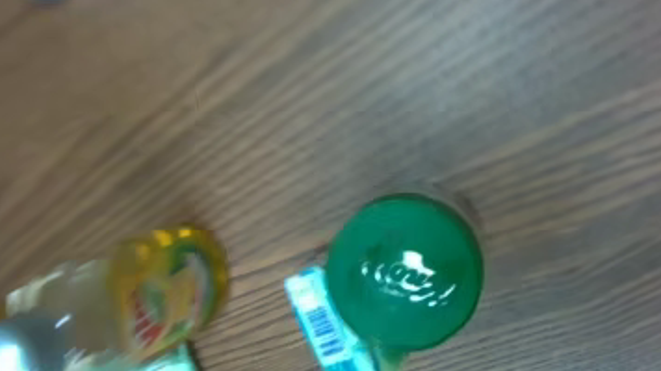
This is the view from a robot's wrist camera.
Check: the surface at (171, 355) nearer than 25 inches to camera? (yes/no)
Yes

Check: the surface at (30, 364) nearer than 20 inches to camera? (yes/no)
Yes

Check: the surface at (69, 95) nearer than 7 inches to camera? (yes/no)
No

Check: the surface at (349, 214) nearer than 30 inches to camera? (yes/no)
Yes

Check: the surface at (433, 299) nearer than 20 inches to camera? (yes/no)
Yes

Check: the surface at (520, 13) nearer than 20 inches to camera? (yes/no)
Yes

